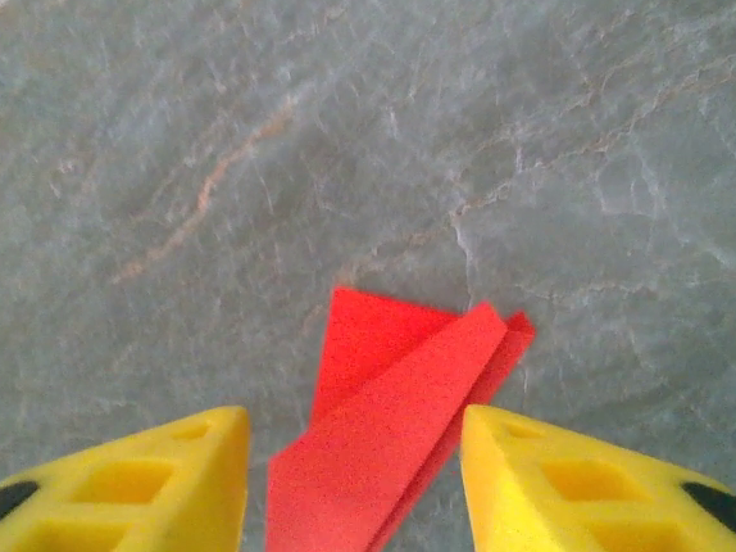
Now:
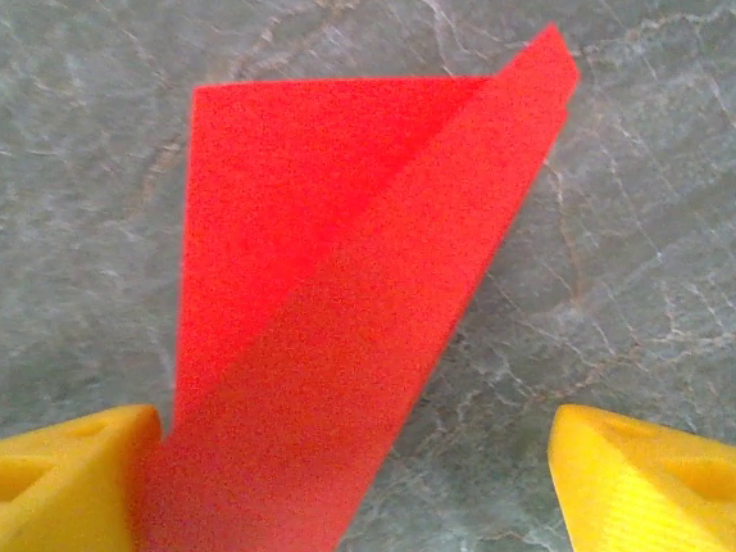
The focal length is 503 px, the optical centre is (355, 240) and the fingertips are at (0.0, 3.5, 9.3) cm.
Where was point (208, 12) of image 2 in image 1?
[346, 232]
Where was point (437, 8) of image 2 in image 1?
[468, 252]
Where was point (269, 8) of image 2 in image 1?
[378, 236]
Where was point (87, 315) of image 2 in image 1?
[268, 390]
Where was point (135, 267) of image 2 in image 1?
[294, 369]
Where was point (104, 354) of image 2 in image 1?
[274, 414]
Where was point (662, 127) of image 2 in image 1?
[594, 355]
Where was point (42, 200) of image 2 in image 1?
[255, 321]
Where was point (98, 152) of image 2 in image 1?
[283, 300]
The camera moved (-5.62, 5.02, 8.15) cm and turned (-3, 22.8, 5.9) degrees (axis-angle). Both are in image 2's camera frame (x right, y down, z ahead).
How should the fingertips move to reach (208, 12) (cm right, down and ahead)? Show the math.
Same point in image 1: (346, 232)
Lens distortion: small
With the camera's turn undone = (346, 232) rotated by (3, -22.8, -5.9) degrees = (131, 215)
Parallax in y = 215 - 12 = 203 px
Pixels from centre = 215 - 240 = -25 px
Depth = (focal length * move down - pixels from centre * move ahead) / parallax = (503 * 5.02 - (-25) * 8.15) / 203 = (2525.06 - (-203.75)) / 203 = 2728.81 / 203 = 13.4 cm
Right of the camera = (x - centre x) * depth / focal length = (208 - 355) * 13.4 / 503 = -3.9 cm
Down from the camera = (y - centre y) * depth / focal length = (12 - 240) * 13.4 / 503 = -6.1 cm
From the fingertips = (right, down, depth) - fingertips = (-3.9, -6.1, 13.4) - (0.0, 3.5, 9.3) = (-3.9, -9.6, 4.1) cm
Would closing now pinch that exact spot? no
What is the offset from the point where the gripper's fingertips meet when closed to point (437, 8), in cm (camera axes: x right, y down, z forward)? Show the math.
Same point in image 1: (468, 252)
Lens distortion: small
With the camera's turn undone = (468, 252) rotated by (3, -22.8, -5.9) degrees = (265, 224)
Parallax in y = 224 - 8 = 216 px
Pixels from centre = 224 - 240 = -16 px
Depth = (focal length * move down - pixels from centre * move ahead) / parallax = (503 * 5.02 - (-16) * 8.15) / 216 = (2525.06 - (-130.4)) / 216 = 2655.46 / 216 = 12.3 cm
Right of the camera = (x - centre x) * depth / focal length = (437 - 355) * 12.3 / 503 = 2.0 cm
Down from the camera = (y - centre y) * depth / focal length = (8 - 240) * 12.3 / 503 = -5.7 cm
From the fingertips = (right, down, depth) - fingertips = (2.0, -5.7, 12.3) - (0.0, 3.5, 9.3) = (2.0, -9.2, 3.0) cm
Would closing now pinch that exact spot? no
